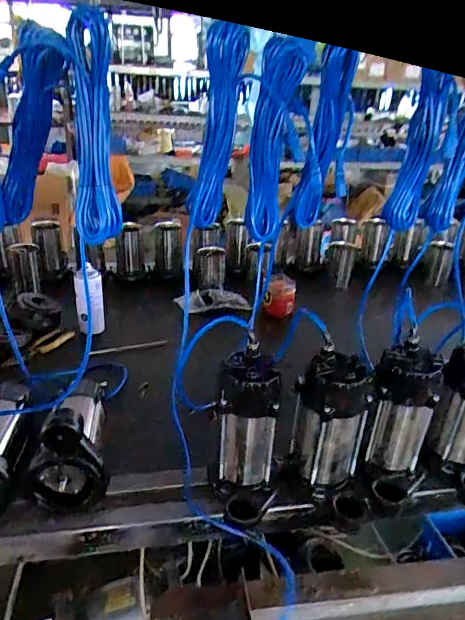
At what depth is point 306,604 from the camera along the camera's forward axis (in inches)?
23.62

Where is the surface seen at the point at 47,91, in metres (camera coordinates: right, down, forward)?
(-0.331, -0.392, 0.830)

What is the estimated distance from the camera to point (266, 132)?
851mm

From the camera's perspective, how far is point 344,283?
1.628 m

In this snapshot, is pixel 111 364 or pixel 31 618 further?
pixel 31 618

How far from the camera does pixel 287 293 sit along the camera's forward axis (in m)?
1.309

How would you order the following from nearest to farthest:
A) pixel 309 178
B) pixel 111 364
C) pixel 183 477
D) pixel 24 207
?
1. pixel 183 477
2. pixel 309 178
3. pixel 24 207
4. pixel 111 364

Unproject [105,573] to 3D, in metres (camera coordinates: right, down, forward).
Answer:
(-0.372, 0.775, 1.359)

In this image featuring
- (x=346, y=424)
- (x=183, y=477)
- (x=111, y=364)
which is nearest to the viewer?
(x=346, y=424)

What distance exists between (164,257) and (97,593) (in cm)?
98.7

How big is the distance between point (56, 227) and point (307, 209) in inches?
36.05

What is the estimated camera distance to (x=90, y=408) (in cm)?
82.2

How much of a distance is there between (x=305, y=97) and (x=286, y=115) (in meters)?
0.044

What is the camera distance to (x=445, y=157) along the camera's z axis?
35.55 inches

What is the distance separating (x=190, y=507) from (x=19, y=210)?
673 millimetres

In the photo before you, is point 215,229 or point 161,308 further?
point 215,229

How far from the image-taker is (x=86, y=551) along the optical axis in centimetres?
68.9

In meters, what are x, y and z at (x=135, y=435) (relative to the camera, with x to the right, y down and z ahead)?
(-0.180, 0.235, 0.863)

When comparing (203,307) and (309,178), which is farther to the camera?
(203,307)

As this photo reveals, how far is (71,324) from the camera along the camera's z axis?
1.180 meters

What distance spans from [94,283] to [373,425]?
0.731 meters

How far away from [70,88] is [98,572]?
4.212 feet

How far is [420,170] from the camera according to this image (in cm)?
91.6
